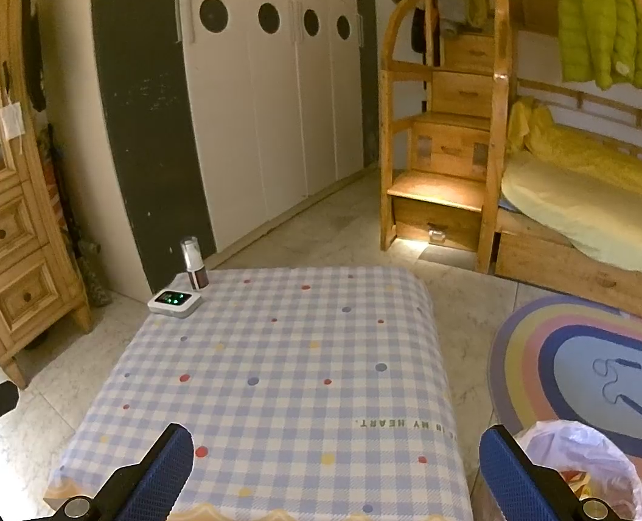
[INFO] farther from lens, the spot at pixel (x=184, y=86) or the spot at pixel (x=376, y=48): the spot at pixel (x=376, y=48)
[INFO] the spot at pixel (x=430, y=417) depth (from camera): 0.38 meters
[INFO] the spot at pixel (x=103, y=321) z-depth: 1.36 meters
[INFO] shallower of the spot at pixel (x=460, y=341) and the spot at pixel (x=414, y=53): the spot at pixel (x=460, y=341)
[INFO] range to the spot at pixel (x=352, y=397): 0.41 meters
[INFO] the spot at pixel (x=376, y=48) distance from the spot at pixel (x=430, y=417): 2.83 meters
